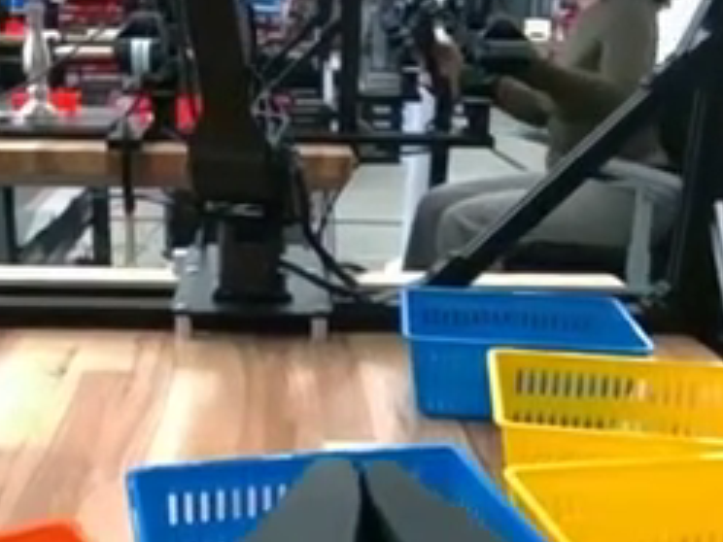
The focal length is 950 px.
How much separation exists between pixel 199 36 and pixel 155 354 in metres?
0.238

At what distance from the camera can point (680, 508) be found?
454mm

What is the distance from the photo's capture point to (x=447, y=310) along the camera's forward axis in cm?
69.7

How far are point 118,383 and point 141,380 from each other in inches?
0.67

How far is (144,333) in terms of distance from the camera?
758 mm

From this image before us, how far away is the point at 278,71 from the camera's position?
2.515 ft

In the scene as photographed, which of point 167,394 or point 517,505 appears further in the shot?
point 167,394

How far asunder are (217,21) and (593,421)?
375 millimetres

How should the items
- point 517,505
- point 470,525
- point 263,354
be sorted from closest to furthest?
point 470,525 < point 517,505 < point 263,354

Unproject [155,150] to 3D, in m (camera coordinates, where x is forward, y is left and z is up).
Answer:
(1.818, 0.400, 0.231)

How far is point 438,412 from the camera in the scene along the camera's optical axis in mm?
628

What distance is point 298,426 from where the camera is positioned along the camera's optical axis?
0.597 m

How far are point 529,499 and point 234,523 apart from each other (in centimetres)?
12.7

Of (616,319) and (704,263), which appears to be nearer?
(616,319)

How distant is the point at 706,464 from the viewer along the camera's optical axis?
0.457 m

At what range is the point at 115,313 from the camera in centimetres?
77.1

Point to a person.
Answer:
(602, 45)

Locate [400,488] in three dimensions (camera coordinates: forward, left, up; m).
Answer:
(0.093, -0.004, -0.022)
